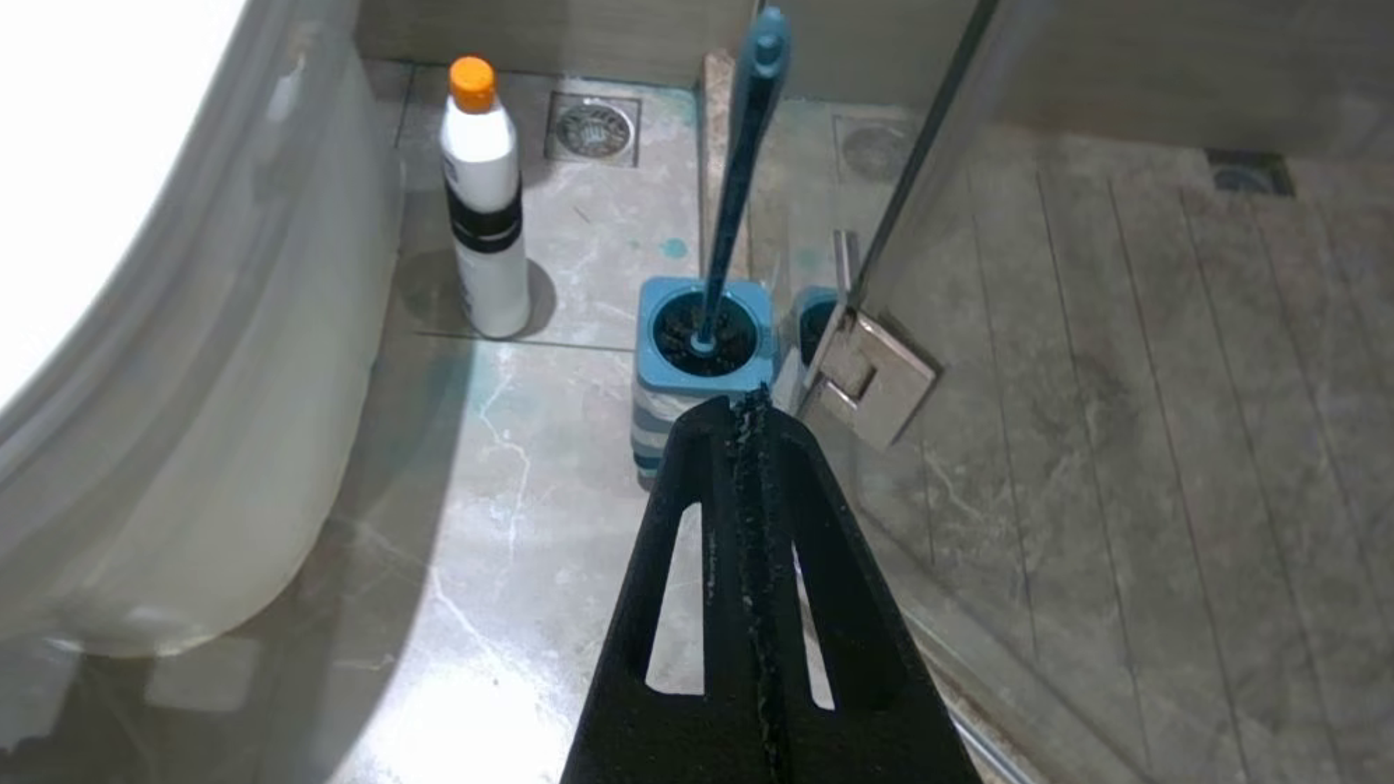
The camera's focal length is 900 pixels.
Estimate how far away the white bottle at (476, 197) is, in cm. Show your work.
Real size ≈ 5.1 cm
Edge pixels: (450, 200), (521, 194)
Size in the image = √((521 − 450)² + (200 − 194)²) = 71 px
Depth = focal length × real size / size in the image = 900 × 5.1 / 71 = 64.6 cm
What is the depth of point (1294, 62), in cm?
28.1
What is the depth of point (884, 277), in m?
0.429
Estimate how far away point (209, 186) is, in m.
0.362
